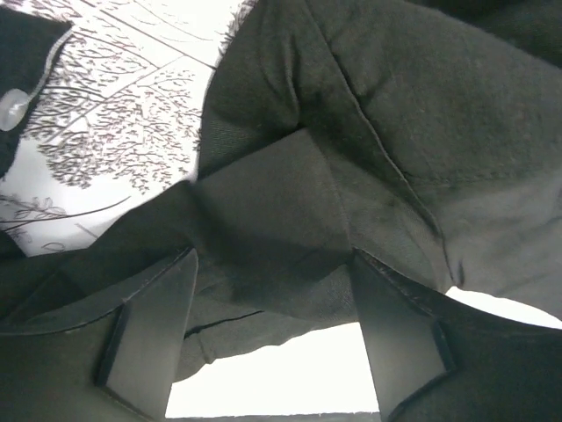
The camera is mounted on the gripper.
Is the pale button located on the left relative to the gripper in this image? Yes or no? yes
In the approach direction, what's the distance between the fingertips and the pale button? I need it in centimeters. 0.6 cm
